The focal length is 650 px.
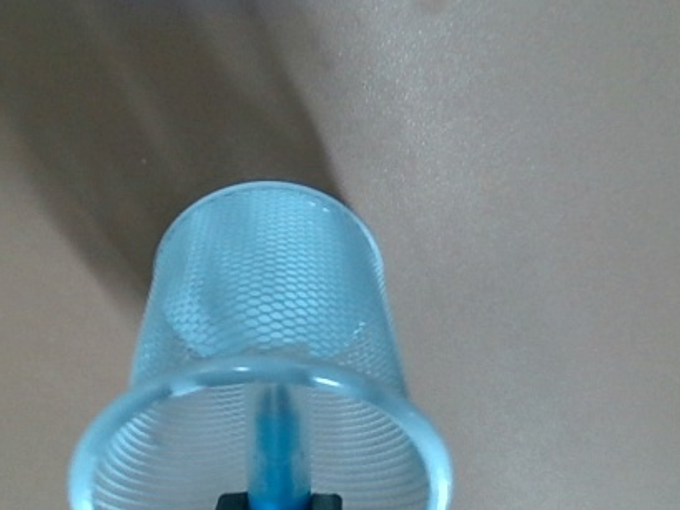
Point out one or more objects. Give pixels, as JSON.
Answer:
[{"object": "pale blue mesh cup", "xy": [266, 343]}]

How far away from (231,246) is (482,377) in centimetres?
13.9

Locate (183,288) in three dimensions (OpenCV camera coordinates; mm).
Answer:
(-38, 8, 157)

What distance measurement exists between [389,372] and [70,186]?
0.398ft

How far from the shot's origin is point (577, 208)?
221mm

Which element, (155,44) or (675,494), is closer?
(155,44)

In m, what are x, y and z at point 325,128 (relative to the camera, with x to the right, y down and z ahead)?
(-0.005, -0.038, 0.198)

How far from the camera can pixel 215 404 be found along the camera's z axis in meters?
0.165

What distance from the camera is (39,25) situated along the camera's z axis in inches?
6.88

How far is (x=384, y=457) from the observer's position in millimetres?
154

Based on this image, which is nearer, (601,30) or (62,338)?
(601,30)

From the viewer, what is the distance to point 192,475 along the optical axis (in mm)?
156

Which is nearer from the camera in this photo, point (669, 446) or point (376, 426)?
point (376, 426)

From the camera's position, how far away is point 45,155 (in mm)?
194

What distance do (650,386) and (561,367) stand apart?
0.145ft

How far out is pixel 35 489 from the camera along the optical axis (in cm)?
27.6

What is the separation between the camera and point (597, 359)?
0.261 meters

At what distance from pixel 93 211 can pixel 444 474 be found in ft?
0.448
